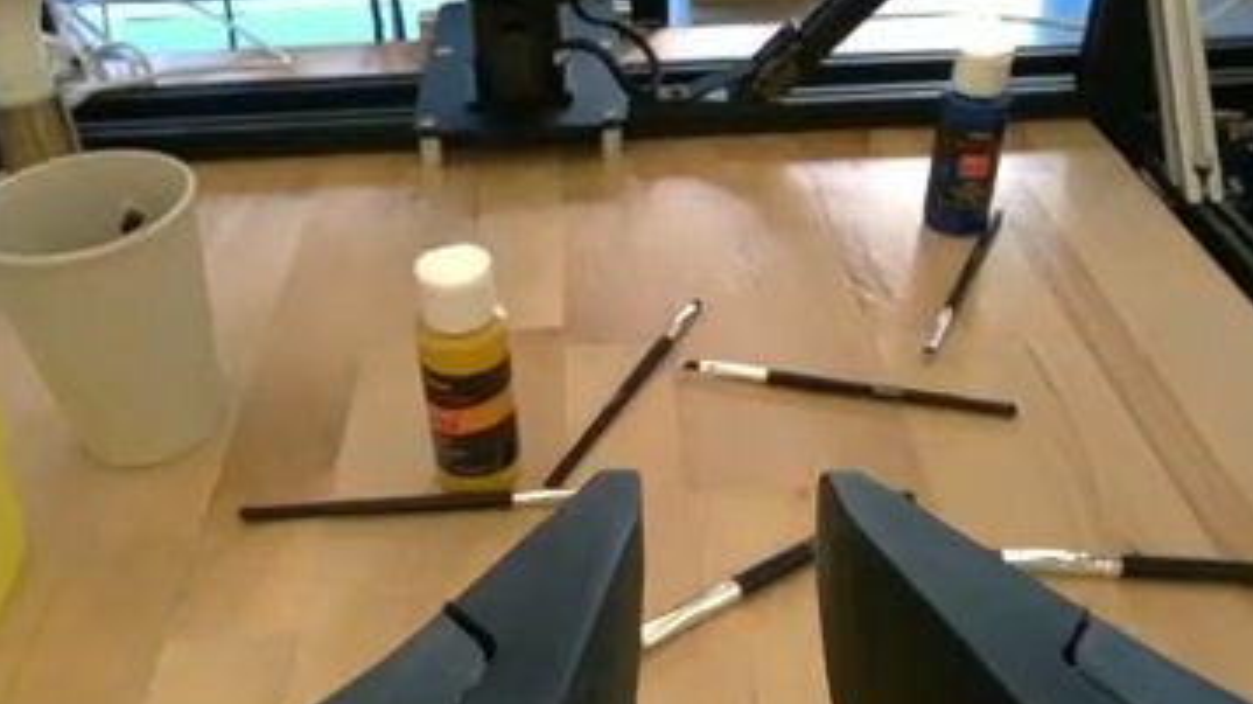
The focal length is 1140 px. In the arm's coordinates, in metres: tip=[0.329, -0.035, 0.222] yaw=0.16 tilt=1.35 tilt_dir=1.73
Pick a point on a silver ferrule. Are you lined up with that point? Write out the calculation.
Silver ferrule: pixel (722, 597)
Spot straight below the gripper: below the image
Error right in the image: about 0.024 m
Error up in the image: about 0.201 m
Image right, in the arm's axes = (cos(yaw), sin(yaw)) = (cos(0.16), sin(0.16)) = (0.987, 0.159)
Image up, in the arm's axes = (-sin(yaw), cos(yaw)) = (-0.159, 0.987)
Move = error right * image right + error up * image up = 0.024 * (0.987, 0.159) + 0.201 * (-0.159, 0.987) = (-0.008, 0.202) m
New position = tip + move = (0.329, -0.035) + (-0.008, 0.202) = (0.321, 0.167) m
Length of the move = sqrt((-0.008)^2 + 0.202^2) = 0.202 m
Lined up (within 0.02 m)? 0.202 >= 0.02, so no
